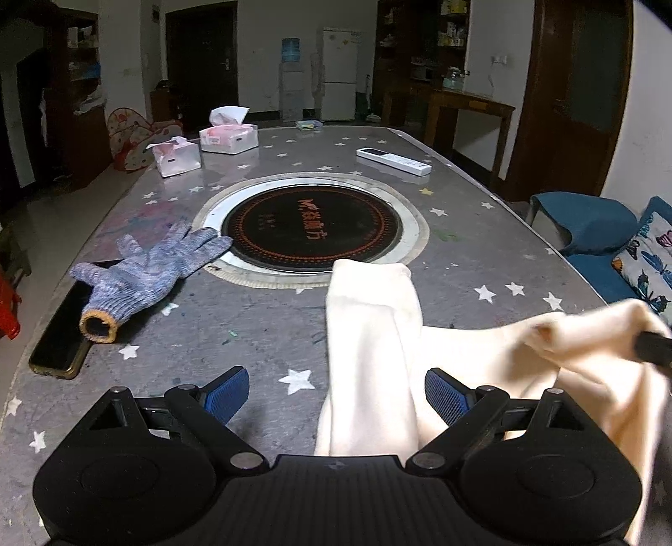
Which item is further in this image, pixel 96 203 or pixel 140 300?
pixel 96 203

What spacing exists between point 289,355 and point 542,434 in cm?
19.4

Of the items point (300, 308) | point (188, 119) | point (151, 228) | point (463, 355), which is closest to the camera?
point (463, 355)

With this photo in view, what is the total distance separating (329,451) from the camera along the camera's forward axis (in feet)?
0.56

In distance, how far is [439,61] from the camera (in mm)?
2469

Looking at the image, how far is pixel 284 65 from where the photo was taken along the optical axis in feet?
11.42

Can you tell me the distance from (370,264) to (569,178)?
84.94 inches

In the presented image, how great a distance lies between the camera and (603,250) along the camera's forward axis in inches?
37.50

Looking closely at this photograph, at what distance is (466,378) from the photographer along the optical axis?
8.35 inches

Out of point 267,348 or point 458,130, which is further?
point 458,130

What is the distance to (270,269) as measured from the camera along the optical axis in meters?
0.32

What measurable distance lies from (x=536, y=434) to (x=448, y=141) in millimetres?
3269

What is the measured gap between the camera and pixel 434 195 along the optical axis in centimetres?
47.3

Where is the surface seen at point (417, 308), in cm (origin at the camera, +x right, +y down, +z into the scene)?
(6.7, 1.1, 25.5)

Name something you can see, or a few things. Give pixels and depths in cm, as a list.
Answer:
- grey star-patterned table (261, 332): 24.8 cm
- round black hob (311, 230): 37.7 cm
- cream garment (369, 336): 21.2 cm
- blue seat (588, 222): 85.3 cm
- blue knitted glove (155, 273): 27.1 cm
- white remote (393, 159): 56.2 cm

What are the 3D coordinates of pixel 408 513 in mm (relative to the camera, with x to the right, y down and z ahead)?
(13, 39, 45)

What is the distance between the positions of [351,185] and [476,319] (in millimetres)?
316

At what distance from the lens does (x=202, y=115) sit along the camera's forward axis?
3.65m
